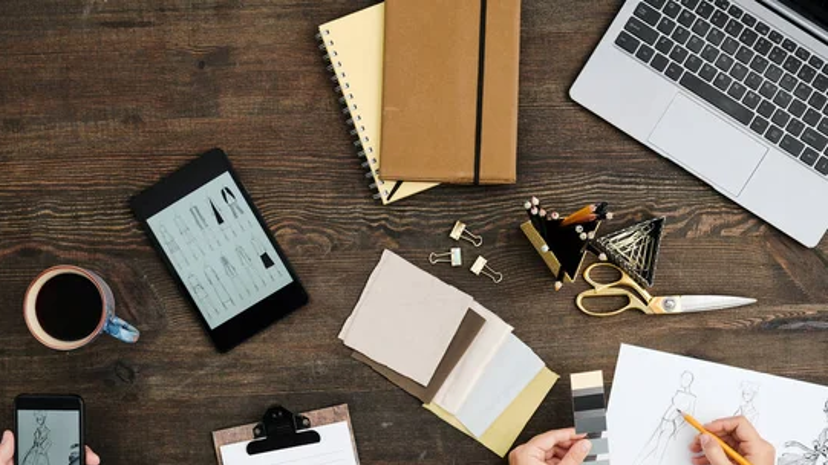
I'd like the distance from the camera to the gold scissors located at column 646, row 299. Roughly 4.2 ft.
What is the distance between the spot at column 802, row 237 and the spot at column 202, row 52, measured point to point? ~2.2 ft
Please report the distance between the lens and the spot at column 202, row 52. Roughly 4.2 ft.
